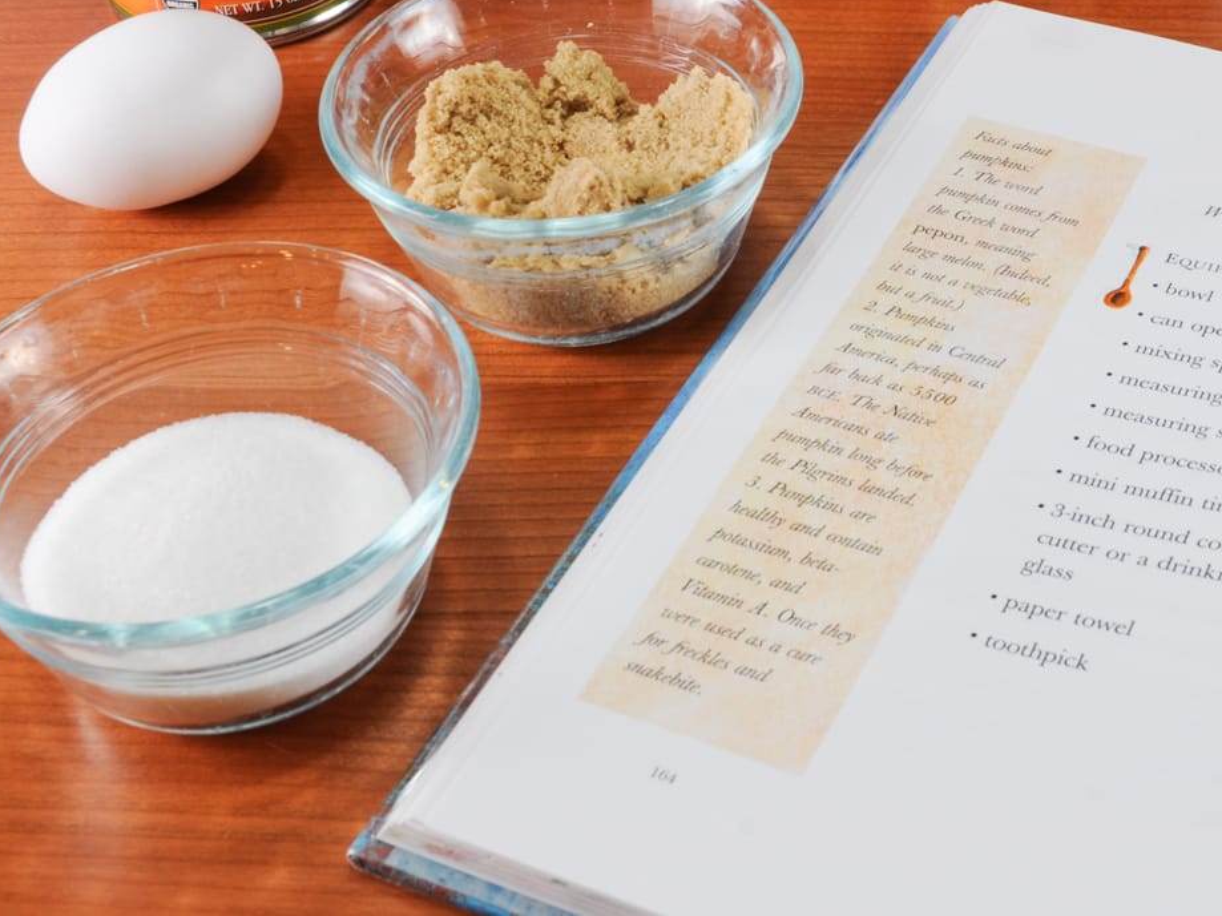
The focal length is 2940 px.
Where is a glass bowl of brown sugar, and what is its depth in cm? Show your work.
Pixel: (565, 140)
Endpoints: (331, 157), (795, 114)
Size in the image = √((795 − 331)² + (157 − 114)²) = 466 px
Real size ≈ 10.2 cm
Distance = focal length × real size / size in the image = 2940 × 10.2 / 466 = 64.4 cm
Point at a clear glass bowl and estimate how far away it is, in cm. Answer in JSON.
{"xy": [153, 384], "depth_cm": 59.4}
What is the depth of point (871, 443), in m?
0.591
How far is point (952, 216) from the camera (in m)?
0.643
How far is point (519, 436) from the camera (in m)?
0.607
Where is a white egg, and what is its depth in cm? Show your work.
Pixel: (153, 111)
Endpoints: (23, 158), (278, 63)
Size in the image = √((278 − 23)² + (158 − 63)²) = 272 px
Real size ≈ 6.0 cm
Distance = focal length × real size / size in the image = 2940 × 6.0 / 272 = 64.9 cm
